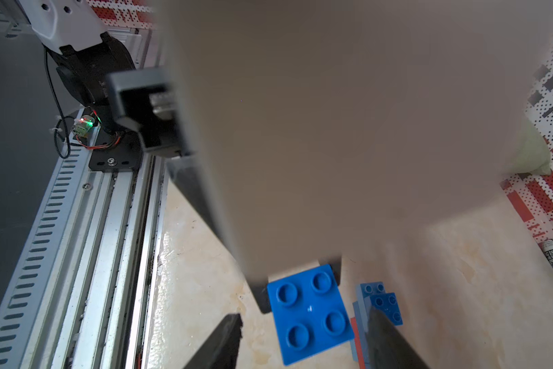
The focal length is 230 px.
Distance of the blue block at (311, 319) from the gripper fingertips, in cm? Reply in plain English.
The gap between the jaw tips and the blue block at (311, 319) is about 0.9 centimetres.
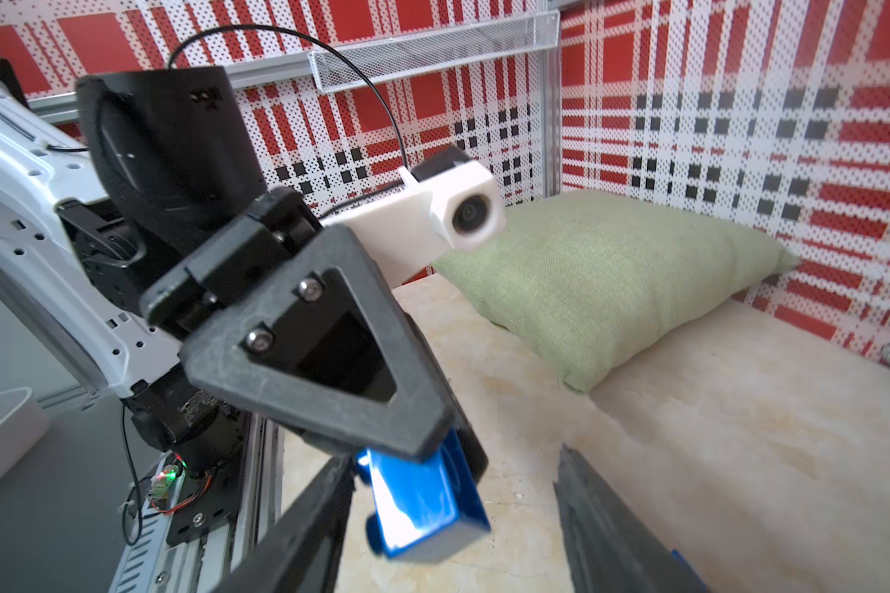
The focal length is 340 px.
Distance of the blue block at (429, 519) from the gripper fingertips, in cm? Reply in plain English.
The gap between the jaw tips and the blue block at (429, 519) is about 1.7 centimetres.
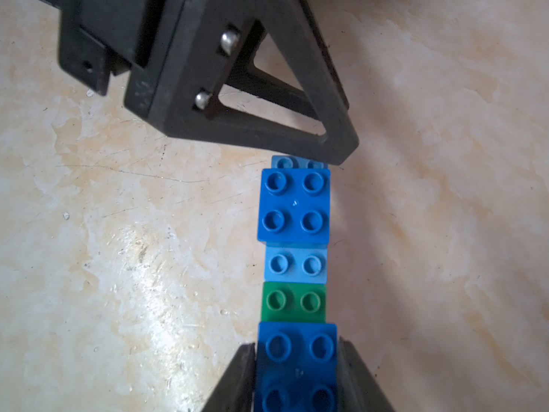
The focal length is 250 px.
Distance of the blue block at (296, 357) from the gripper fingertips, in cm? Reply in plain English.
The gap between the jaw tips and the blue block at (296, 357) is about 0.5 centimetres.
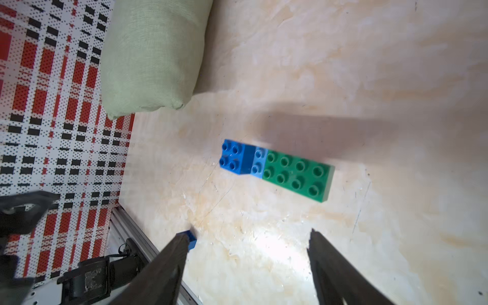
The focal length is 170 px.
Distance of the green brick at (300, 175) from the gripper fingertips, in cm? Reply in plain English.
The gap between the jaw tips and the green brick at (300, 175) is about 8.8 centimetres.
